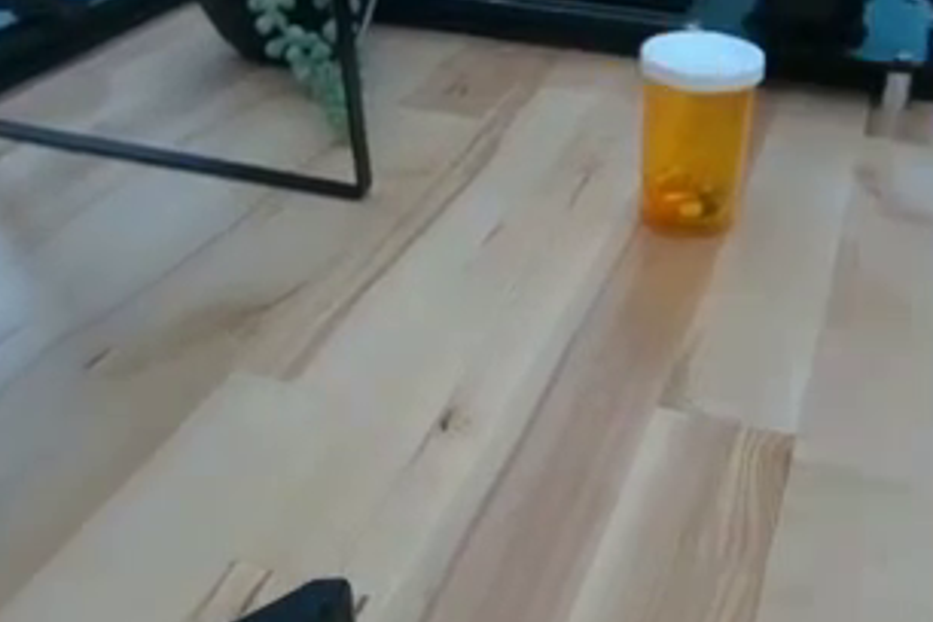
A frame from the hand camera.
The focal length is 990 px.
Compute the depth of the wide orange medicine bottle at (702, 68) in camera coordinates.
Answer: 13.9 in.
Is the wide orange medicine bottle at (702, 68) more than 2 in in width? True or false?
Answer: False.
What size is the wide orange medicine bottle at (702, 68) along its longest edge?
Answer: 2.9 in.
